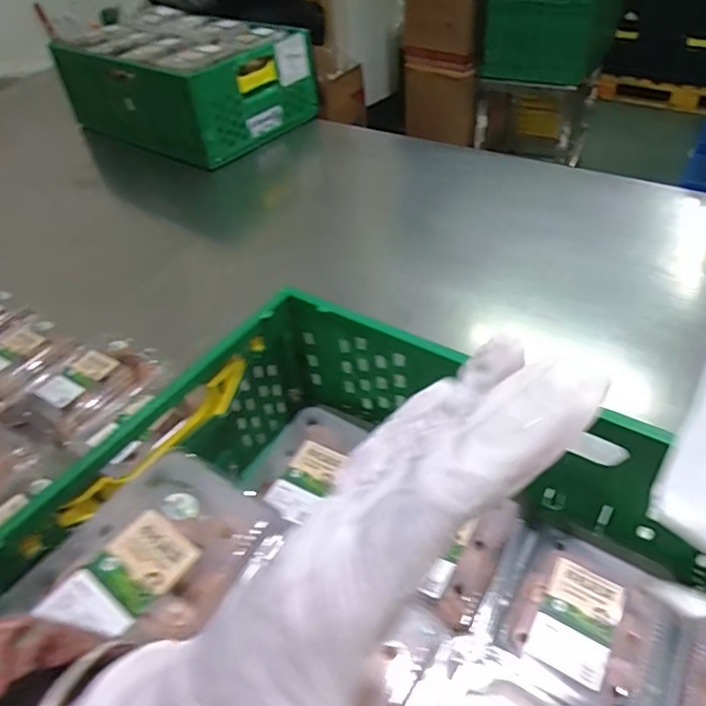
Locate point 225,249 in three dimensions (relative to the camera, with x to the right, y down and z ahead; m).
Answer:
(-0.342, -0.279, 1.466)

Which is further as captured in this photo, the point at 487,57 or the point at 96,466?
the point at 487,57

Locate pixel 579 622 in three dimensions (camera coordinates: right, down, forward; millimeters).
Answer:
(188, 223, 458)

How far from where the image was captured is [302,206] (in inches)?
58.72

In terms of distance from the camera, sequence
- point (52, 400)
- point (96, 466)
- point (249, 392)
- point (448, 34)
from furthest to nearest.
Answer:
1. point (448, 34)
2. point (52, 400)
3. point (249, 392)
4. point (96, 466)

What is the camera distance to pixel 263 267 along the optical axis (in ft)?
5.01

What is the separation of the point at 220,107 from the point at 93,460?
977 millimetres

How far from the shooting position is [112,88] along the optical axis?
49.62 inches

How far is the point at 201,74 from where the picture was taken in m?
1.11

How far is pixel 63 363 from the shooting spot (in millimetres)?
763

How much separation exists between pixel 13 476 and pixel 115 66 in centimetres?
100.3

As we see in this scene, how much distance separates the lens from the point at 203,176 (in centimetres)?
129.3

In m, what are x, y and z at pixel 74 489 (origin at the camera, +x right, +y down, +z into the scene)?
(-0.224, 0.110, 0.445)

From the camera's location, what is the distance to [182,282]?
4.873ft

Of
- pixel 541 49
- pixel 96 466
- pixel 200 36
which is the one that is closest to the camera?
pixel 96 466

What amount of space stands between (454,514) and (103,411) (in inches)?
26.40

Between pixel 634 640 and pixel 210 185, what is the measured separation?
1220 mm

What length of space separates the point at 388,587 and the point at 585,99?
276.7 centimetres

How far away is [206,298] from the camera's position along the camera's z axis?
59.34 inches

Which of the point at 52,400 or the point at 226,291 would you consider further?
the point at 226,291

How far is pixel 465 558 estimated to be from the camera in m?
0.50

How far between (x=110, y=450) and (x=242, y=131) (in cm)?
102.0

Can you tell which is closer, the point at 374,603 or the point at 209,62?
the point at 374,603
